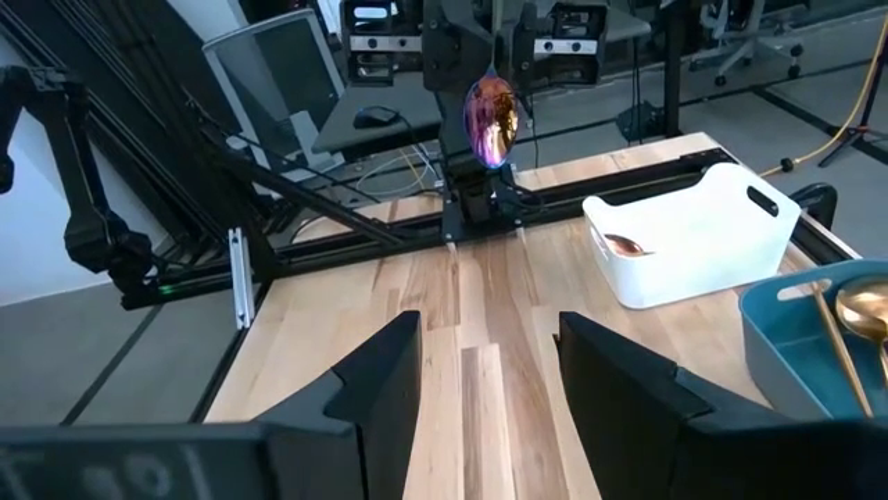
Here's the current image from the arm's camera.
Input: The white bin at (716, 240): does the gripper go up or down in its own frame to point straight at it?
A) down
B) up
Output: A)
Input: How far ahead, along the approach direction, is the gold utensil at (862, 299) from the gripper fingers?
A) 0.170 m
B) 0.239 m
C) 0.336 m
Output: B)
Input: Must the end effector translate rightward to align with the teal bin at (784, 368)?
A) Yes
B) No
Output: A)
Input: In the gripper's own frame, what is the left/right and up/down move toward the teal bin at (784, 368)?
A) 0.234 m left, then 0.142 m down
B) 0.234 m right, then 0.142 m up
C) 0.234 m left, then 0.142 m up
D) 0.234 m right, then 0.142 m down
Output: D)
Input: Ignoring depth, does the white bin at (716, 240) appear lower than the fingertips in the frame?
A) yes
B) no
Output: B)
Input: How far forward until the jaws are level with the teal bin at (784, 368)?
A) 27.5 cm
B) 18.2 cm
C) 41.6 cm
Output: B)
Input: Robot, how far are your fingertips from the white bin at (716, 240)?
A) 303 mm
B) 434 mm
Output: B)
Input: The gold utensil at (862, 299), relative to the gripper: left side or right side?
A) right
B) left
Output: A)
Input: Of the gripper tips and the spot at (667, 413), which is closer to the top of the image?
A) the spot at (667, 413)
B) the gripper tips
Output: B)
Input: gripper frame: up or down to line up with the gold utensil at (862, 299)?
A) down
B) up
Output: A)
